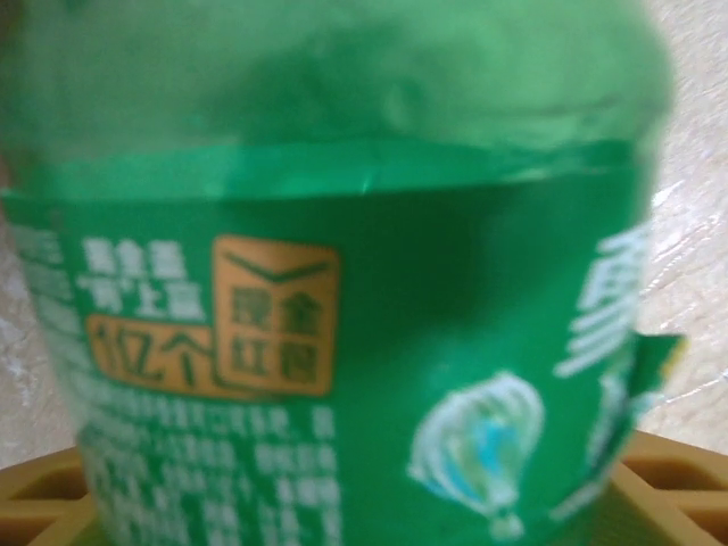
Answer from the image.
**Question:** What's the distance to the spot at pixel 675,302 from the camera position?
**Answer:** approximately 9 cm

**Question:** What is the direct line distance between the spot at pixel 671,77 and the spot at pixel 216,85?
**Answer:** approximately 8 cm

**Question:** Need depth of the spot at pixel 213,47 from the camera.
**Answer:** approximately 7 cm

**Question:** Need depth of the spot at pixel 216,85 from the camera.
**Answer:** approximately 7 cm

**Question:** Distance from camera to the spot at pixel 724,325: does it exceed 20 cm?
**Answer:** no

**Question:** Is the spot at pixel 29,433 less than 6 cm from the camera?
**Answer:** no

